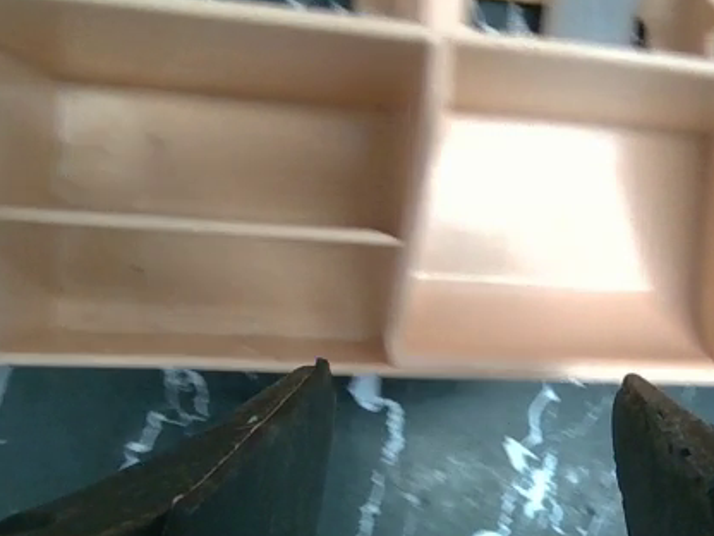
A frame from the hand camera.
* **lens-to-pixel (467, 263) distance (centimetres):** 19.5
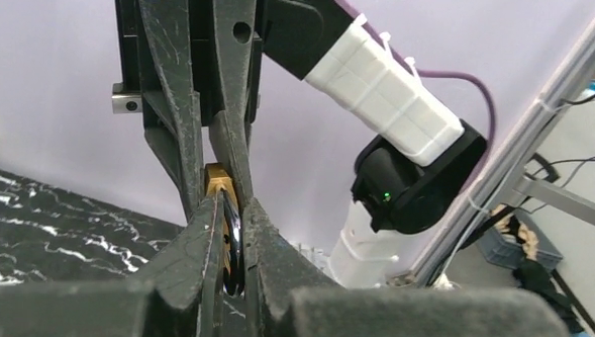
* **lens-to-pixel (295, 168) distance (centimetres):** 83.4
